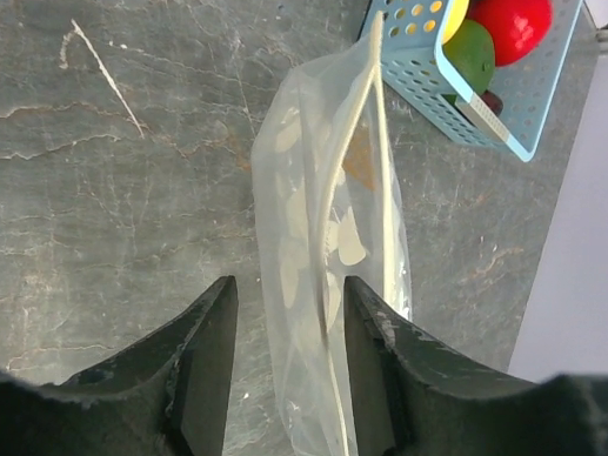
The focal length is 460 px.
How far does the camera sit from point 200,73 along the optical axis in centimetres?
28.5

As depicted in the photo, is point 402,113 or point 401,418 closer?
point 401,418

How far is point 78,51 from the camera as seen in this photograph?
235 mm

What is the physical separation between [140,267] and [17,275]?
6.8 cm

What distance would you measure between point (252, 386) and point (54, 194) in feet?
0.70

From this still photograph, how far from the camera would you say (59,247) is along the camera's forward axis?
0.25m

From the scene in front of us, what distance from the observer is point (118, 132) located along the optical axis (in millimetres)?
258

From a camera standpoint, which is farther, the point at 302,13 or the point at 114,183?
the point at 302,13

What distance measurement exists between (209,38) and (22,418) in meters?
0.28

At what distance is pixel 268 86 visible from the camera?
32.3 cm

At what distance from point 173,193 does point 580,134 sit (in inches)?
29.64

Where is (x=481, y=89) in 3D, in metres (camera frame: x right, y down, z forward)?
(0.160, -0.125, 0.415)

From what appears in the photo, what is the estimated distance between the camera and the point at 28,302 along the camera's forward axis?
0.24 m

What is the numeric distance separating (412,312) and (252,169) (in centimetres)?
28.2

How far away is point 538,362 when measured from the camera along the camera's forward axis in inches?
29.73

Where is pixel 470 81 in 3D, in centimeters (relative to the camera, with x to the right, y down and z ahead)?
(14.5, -12.7, 39.8)

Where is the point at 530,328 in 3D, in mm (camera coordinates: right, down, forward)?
(380, 168, 771)

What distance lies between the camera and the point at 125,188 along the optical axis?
26.7 cm

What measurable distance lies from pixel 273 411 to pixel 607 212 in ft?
2.10

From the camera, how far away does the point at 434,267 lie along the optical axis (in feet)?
1.74

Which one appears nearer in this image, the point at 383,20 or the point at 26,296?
the point at 26,296

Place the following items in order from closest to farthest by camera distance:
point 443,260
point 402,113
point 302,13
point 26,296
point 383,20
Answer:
point 26,296 → point 302,13 → point 383,20 → point 402,113 → point 443,260

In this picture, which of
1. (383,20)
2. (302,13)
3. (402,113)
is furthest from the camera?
(402,113)
